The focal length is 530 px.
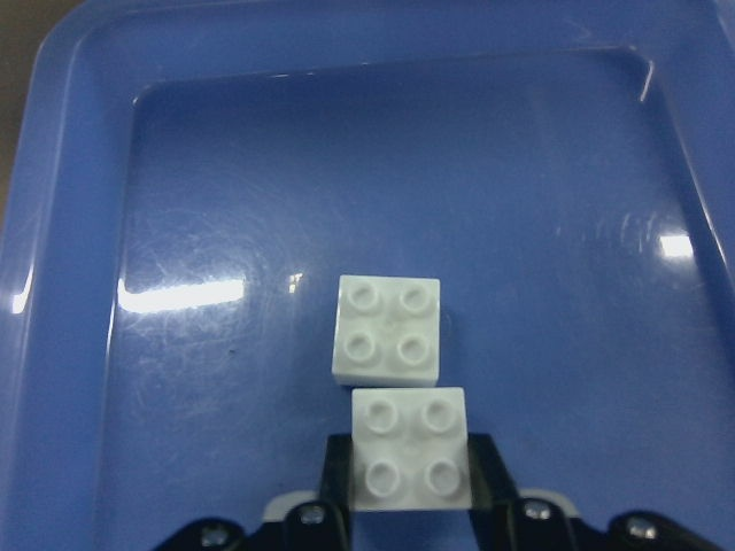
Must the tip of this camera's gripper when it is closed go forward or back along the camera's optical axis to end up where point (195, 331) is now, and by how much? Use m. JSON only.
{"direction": "forward", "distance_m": 0.022}

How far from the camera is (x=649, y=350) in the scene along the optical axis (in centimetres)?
17.6

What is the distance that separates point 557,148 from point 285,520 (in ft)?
0.54

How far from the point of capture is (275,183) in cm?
20.3

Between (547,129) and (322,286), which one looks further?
(547,129)

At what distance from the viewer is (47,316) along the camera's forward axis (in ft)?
0.53

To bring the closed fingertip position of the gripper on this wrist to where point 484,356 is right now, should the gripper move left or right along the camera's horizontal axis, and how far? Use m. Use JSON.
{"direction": "right", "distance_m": 0.026}

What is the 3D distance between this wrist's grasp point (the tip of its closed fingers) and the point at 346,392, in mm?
32

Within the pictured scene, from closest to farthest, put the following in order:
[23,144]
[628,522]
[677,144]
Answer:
[628,522] < [23,144] < [677,144]

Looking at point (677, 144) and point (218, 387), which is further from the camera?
point (677, 144)

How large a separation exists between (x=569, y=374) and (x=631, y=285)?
0.132 feet

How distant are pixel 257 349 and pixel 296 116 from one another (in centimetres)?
9.6

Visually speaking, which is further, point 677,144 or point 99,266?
point 677,144

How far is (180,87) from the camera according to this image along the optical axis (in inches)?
8.68

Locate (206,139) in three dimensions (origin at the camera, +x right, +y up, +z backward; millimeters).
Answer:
(-67, 53, -211)

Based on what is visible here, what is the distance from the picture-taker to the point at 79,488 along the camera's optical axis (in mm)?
160

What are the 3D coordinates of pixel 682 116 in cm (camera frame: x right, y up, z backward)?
(12.1, 6.1, -20.7)

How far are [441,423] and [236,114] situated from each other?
0.15 metres

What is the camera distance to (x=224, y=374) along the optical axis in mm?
176

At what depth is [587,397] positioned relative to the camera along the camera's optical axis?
171mm

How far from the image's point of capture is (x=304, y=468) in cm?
16.5

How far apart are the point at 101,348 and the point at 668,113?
0.23 m

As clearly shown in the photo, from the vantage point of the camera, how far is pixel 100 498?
16.3cm

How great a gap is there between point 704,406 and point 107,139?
0.754 feet

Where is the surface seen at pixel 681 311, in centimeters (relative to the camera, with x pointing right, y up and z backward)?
(10.5, -1.4, -18.0)

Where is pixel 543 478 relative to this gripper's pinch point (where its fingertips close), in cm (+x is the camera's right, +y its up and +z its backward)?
(4.1, -0.3, -0.3)

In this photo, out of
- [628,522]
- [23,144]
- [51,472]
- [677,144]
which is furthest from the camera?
[677,144]
